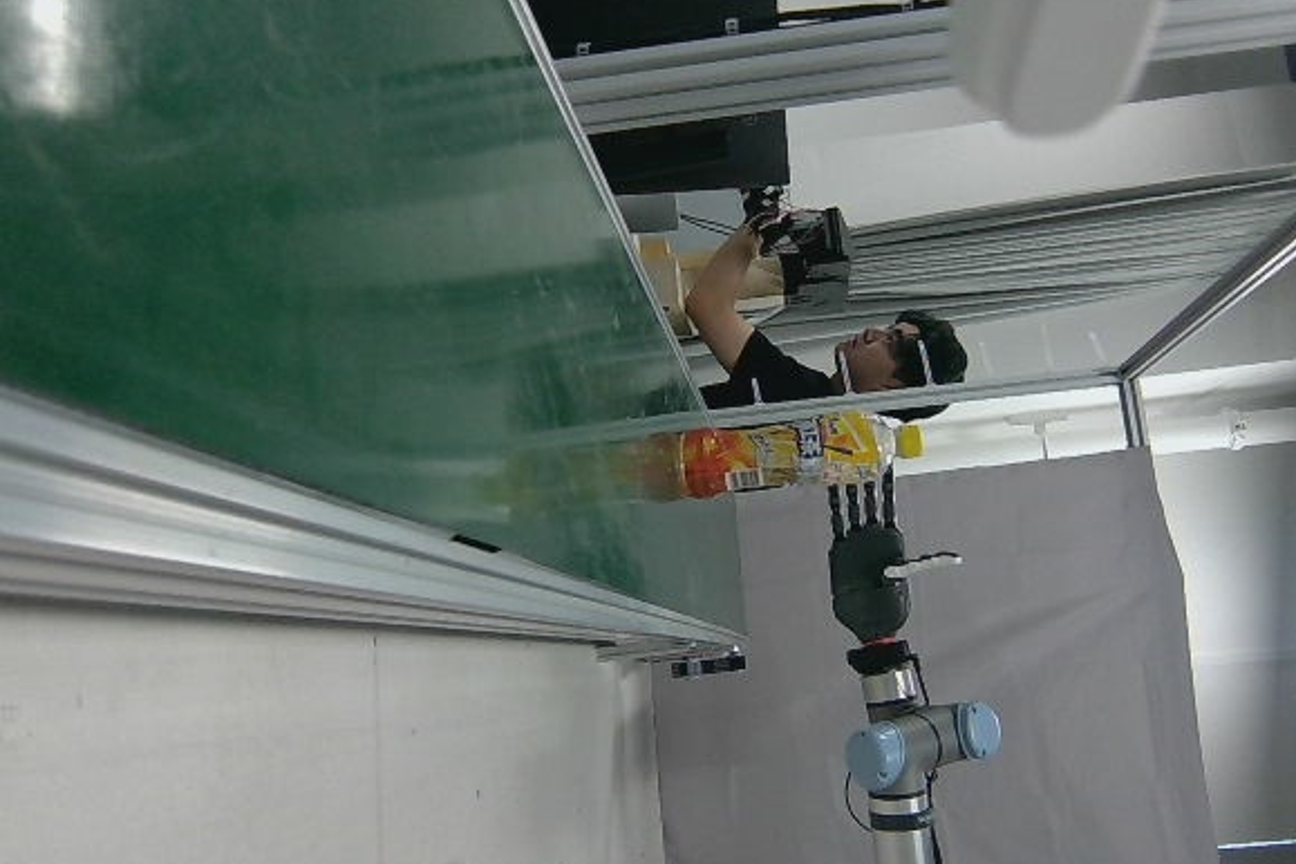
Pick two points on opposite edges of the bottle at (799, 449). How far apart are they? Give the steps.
Physical size ~ 5.9 cm
Opposite edges: (798, 423), (802, 483)
Apparent size = sqrt((802 - 798)**2 + (483 - 423)**2) = 60 px
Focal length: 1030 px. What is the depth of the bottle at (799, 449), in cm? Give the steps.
Distance from the camera = focal length * physical size / apparent size = 1030 * 5.9 / 60 = 101.3 cm
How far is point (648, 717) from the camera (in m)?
1.77
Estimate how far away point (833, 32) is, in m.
0.73
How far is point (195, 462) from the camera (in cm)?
17.9
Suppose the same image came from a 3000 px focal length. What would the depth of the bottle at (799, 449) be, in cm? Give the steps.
Distance from the camera = focal length * physical size / apparent size = 3000 * 5.9 / 60 = 295.0 cm
